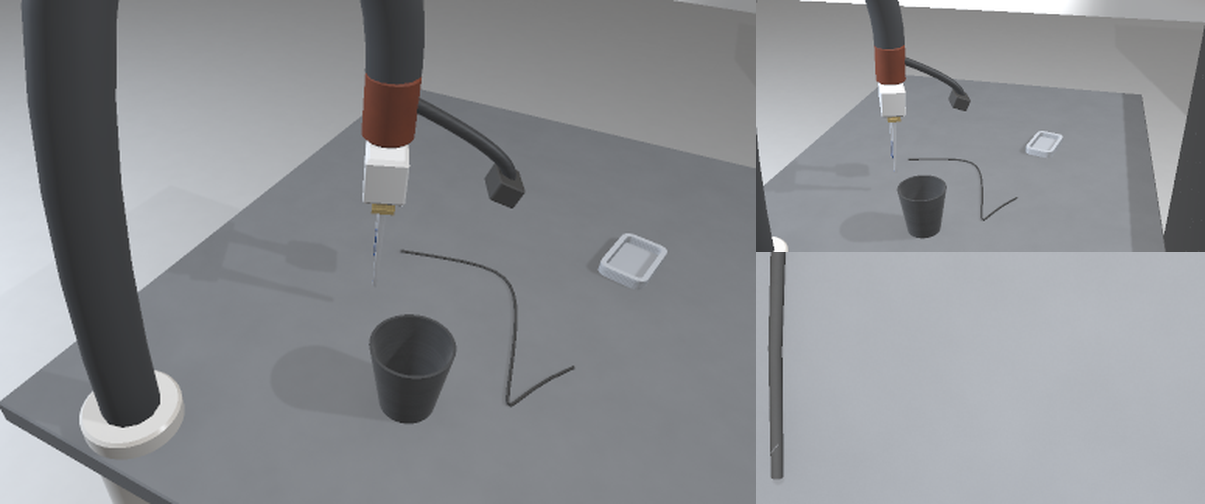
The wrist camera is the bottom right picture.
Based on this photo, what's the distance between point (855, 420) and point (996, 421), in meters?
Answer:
0.047
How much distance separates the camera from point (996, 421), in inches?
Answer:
6.7
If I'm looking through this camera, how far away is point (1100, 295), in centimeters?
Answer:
15.1
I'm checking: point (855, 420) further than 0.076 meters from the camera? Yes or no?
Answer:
yes
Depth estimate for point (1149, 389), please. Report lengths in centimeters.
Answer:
15.7
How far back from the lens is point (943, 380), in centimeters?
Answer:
16.8
